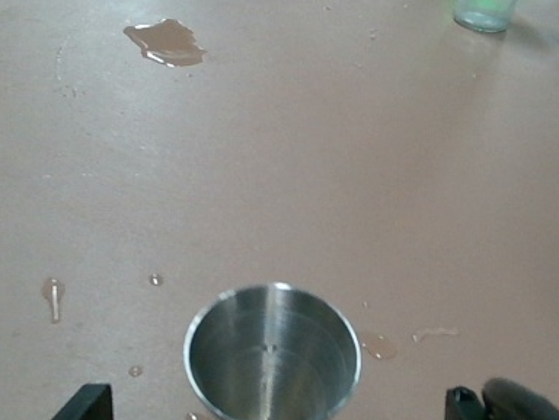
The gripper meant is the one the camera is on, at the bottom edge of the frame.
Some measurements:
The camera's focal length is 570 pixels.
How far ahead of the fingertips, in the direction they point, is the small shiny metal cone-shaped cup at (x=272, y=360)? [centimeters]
1.5 centimeters

